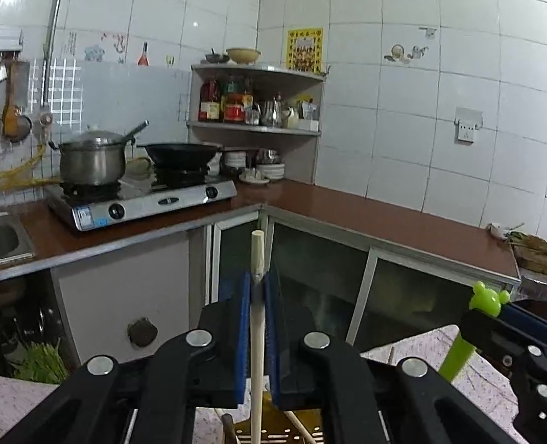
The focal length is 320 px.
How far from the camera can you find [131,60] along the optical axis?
1.242 meters

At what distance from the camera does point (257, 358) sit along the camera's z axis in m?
0.121

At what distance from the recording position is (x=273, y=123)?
1.634 metres

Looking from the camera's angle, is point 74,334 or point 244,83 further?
point 244,83

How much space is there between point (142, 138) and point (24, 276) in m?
0.937

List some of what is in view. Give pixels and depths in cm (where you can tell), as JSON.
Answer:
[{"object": "green fork", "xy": [458, 355], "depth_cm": 14.2}, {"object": "pale wooden chopstick", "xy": [256, 248]}, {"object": "brown L-shaped counter", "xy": [358, 213], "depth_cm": 138.9}, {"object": "gas stove", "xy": [144, 202], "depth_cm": 97.9}]

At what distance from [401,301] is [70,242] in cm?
116.8

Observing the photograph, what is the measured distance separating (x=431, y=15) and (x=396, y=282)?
134.8 cm

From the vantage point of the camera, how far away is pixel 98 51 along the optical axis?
108.8cm

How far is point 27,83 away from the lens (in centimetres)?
84.9

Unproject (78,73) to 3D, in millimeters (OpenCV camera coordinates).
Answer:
(-830, -628, 1047)

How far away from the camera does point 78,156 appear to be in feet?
2.829

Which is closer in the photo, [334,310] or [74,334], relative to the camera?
[74,334]

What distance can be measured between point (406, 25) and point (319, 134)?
827 millimetres

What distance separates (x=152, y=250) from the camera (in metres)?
1.044

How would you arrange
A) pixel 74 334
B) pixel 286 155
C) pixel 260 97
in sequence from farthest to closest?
pixel 286 155 → pixel 260 97 → pixel 74 334

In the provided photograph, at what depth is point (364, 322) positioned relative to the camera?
1.223 metres

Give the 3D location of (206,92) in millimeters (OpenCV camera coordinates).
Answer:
(-365, -714, 1606)
